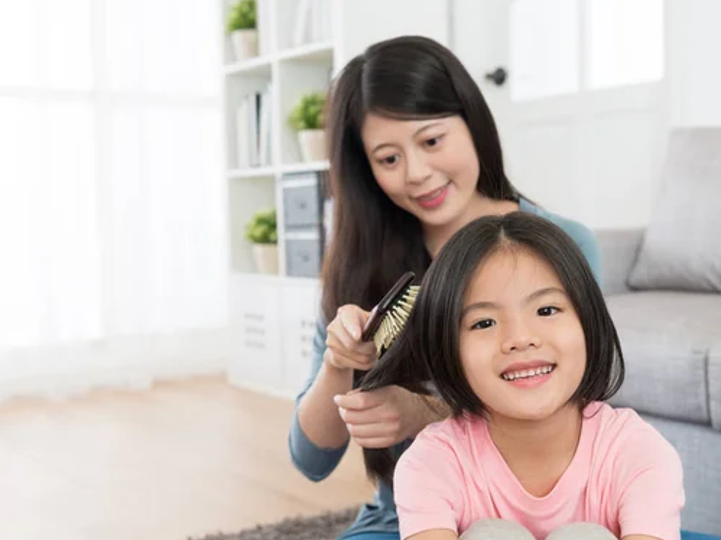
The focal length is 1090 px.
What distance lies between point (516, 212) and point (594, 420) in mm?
234

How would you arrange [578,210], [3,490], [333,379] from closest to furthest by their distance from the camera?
[333,379], [3,490], [578,210]

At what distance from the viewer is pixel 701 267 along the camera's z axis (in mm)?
2543

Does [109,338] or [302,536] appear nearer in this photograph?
[302,536]

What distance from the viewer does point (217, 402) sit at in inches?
156

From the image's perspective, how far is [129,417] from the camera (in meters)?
3.69

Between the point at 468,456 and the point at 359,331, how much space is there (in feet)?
0.64

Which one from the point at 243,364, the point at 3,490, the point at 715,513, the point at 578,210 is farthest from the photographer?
the point at 243,364

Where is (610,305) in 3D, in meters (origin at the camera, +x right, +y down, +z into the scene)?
(0.55, 0.08, 2.42)

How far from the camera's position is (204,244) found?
4.57 m

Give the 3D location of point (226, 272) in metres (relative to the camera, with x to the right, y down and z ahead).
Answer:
(-0.57, 0.01, 4.61)

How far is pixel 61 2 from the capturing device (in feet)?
13.8

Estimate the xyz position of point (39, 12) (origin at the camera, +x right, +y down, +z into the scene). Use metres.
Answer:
(-1.22, -0.98, 4.14)

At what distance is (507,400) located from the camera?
106cm

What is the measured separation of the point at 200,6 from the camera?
178 inches

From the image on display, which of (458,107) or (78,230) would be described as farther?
(78,230)

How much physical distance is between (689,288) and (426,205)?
4.17ft

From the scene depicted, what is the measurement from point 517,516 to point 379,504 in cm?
45

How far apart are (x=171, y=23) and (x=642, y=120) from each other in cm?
204

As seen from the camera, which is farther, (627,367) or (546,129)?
(546,129)

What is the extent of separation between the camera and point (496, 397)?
1069 millimetres

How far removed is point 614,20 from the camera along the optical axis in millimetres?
3487

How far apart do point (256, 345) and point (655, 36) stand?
1844 mm
